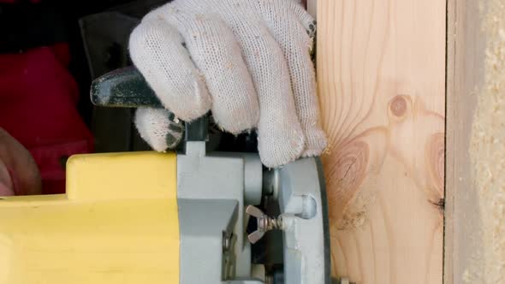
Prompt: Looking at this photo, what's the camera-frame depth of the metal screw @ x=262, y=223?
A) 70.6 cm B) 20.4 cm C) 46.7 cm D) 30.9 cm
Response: C

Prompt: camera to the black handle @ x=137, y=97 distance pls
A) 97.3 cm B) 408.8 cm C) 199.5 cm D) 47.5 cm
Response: D

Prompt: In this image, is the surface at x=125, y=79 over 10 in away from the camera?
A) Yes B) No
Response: A

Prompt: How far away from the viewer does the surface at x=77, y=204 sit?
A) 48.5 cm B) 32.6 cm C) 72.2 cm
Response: A

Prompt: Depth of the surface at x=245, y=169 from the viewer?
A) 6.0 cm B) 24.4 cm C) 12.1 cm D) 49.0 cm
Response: D

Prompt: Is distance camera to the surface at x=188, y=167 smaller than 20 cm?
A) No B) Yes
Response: A

